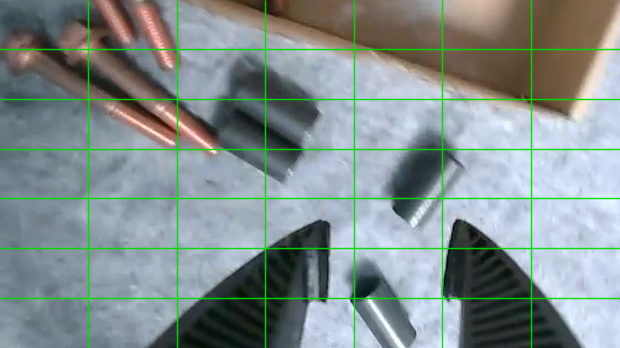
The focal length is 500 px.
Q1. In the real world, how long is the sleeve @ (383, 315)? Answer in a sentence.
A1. I'd say 3.9 centimetres.

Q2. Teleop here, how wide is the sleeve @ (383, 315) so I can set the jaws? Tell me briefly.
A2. About 1.9 centimetres across.

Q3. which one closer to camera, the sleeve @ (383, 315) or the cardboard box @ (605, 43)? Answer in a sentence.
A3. The cardboard box is closest.

